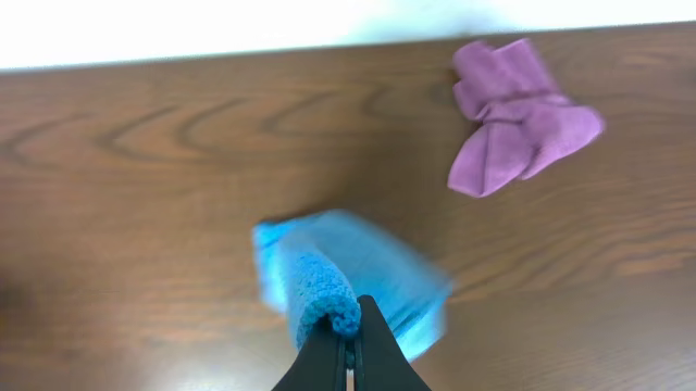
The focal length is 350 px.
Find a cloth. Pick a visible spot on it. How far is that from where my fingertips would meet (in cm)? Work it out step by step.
Where the fingertips would meet: at (344, 323), depth ≈ 9.5 cm
Cloth: at (537, 128), depth ≈ 42.5 cm
Ahead = object depth − fingertip depth = 42.5 − 9.5 = 33.0 cm
Right of the fingertips ≈ 23.4 cm
Down from the fingertips ≈ -11.4 cm
Straight-line distance = √(ahead² + right² + down²) = √(33.0² + 23.4² + (-11.4)²) = 42.0 cm
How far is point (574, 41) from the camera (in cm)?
50.6
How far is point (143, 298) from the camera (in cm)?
40.1
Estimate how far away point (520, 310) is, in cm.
42.6
